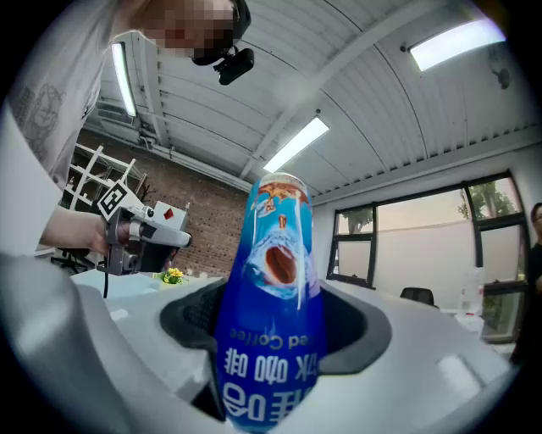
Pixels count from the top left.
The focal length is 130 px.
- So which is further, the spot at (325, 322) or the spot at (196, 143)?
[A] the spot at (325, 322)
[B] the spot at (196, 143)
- B
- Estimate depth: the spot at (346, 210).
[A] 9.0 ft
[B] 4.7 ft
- A
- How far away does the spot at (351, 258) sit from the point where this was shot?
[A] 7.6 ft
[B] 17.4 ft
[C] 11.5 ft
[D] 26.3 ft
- A
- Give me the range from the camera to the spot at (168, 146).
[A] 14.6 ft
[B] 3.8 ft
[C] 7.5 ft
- C
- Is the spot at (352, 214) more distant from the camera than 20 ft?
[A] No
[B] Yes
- A
